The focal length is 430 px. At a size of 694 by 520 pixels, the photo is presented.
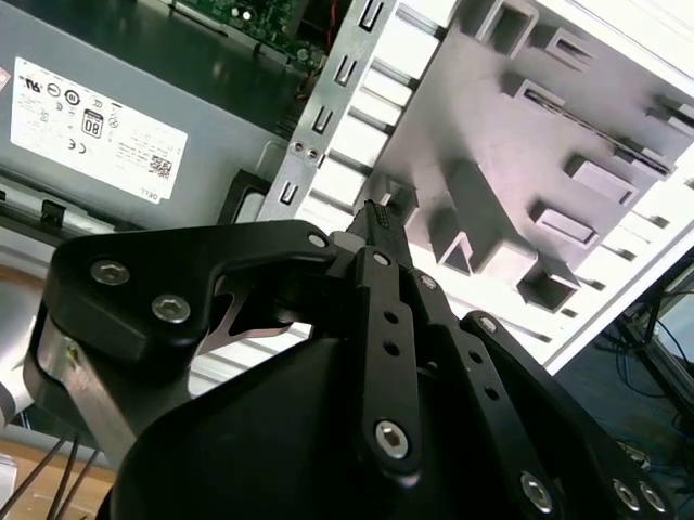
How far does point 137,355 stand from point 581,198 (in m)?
0.39

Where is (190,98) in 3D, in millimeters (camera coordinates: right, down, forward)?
(-70, -71, 191)

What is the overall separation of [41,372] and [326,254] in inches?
2.69

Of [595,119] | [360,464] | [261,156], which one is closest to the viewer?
[360,464]

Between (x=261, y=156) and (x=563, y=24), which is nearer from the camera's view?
(x=261, y=156)

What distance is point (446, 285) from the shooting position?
0.43 meters

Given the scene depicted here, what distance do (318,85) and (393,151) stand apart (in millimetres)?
188

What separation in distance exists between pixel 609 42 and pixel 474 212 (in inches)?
6.42

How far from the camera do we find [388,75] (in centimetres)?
33.0

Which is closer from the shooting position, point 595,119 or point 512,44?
point 512,44

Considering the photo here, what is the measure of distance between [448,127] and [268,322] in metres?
0.28

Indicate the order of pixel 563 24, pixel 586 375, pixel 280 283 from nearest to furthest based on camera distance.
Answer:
pixel 280 283 < pixel 563 24 < pixel 586 375

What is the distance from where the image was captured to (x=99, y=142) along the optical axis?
203mm

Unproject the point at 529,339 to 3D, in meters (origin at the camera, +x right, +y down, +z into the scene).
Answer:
(0.199, 0.090, 0.463)

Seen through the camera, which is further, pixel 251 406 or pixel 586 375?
pixel 586 375

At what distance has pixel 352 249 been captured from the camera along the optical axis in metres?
0.14

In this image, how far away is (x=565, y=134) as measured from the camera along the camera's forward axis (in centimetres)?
34.0

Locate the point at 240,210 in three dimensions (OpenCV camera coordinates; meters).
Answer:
(-0.051, -0.022, 0.207)

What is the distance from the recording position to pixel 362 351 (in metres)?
0.08

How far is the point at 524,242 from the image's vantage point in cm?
24.7

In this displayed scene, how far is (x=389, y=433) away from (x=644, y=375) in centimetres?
193.3

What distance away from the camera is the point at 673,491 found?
203.5cm

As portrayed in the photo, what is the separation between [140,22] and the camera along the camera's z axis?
0.29 m
